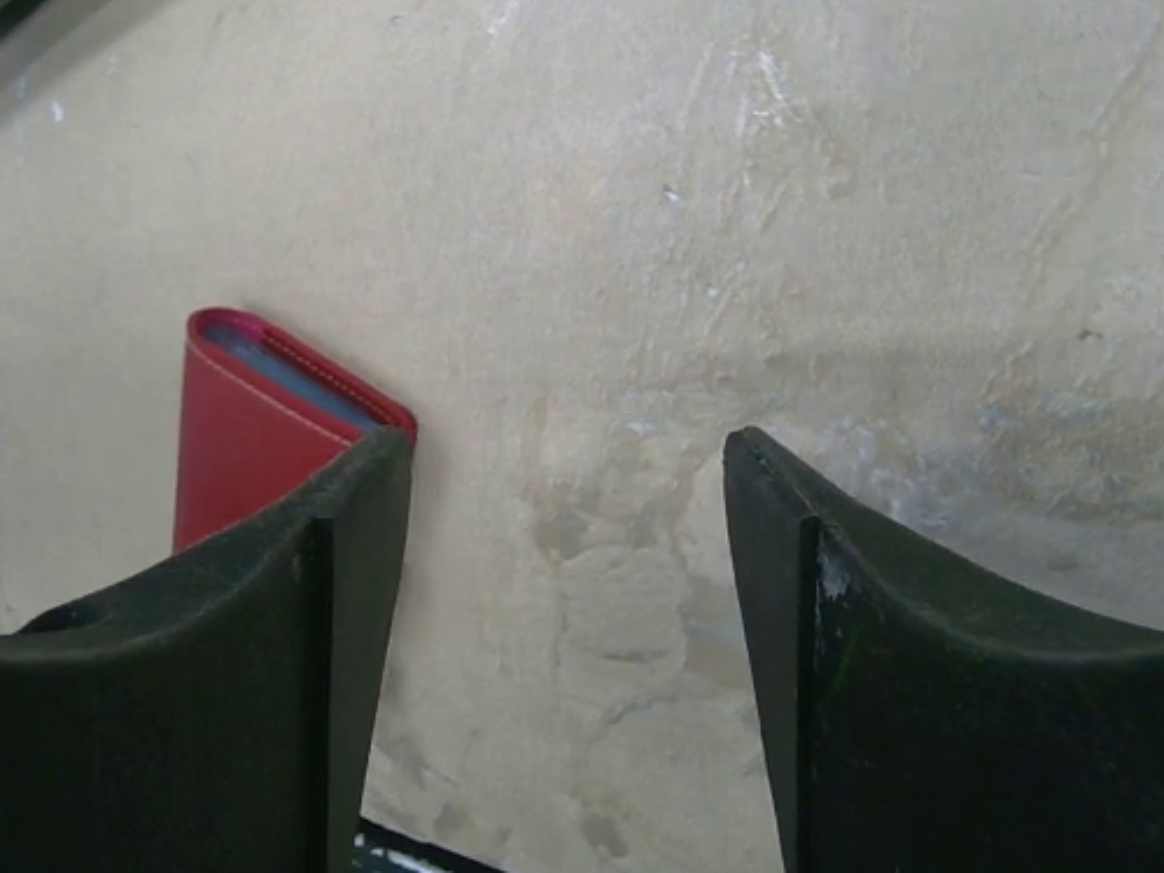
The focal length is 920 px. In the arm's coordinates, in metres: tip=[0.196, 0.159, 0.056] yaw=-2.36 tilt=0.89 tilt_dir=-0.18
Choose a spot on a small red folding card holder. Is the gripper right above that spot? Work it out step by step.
Small red folding card holder: at (269, 409)
Where the gripper would land: (695, 391)
Offset right in the picture: about -0.106 m
Offset up in the picture: about -0.015 m
Picture right, in the arm's axes = (cos(yaw), sin(yaw)) = (cos(-2.36), sin(-2.36)) = (-0.710, -0.704)
Picture up, in the arm's axes = (-sin(yaw), cos(yaw)) = (0.704, -0.710)
Move = offset right * picture right + offset up * picture up = -0.106 * (-0.710, -0.704) + (-0.015) * (0.704, -0.710) = (0.065, 0.085) m
Goal = tip + move = (0.196, 0.159) + (0.065, 0.085) = (0.261, 0.244) m
Length of the move = sqrt(0.065^2 + 0.085^2) = 0.107 m
Lined up (within 0.02 m)? 0.107 >= 0.02, so no
